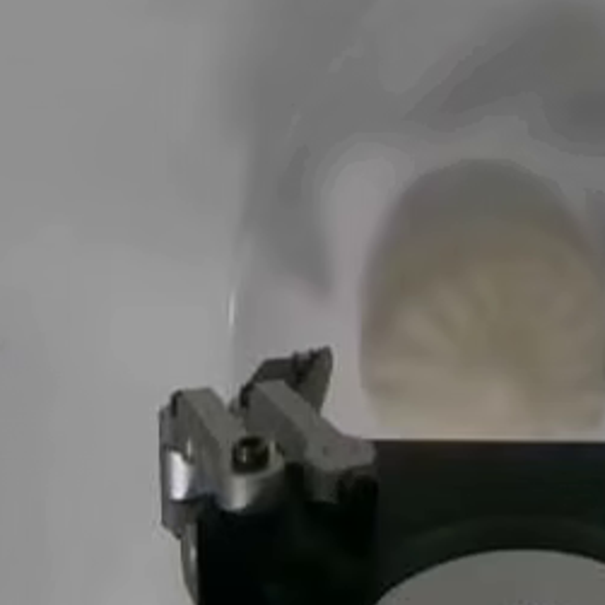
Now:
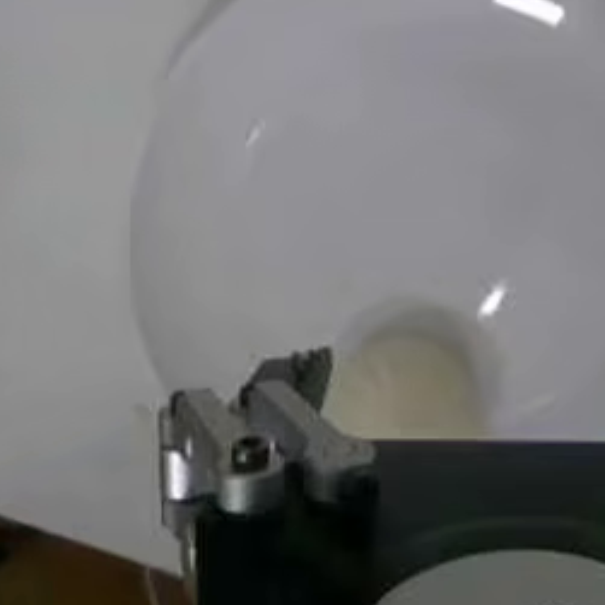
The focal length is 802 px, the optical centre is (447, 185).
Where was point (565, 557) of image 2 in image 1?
on the gripper
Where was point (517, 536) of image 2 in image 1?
on the gripper
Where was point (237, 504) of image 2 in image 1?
on the gripper
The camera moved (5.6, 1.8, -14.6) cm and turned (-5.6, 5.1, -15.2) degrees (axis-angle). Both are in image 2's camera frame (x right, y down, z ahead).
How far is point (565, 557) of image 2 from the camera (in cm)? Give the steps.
Same point in image 1: it moves with the camera, so can't triangulate
Depth by eye ≈ 13.0 cm
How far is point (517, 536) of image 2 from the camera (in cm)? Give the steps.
Same point in image 1: it moves with the camera, so can't triangulate
Depth by eye ≈ 13.7 cm
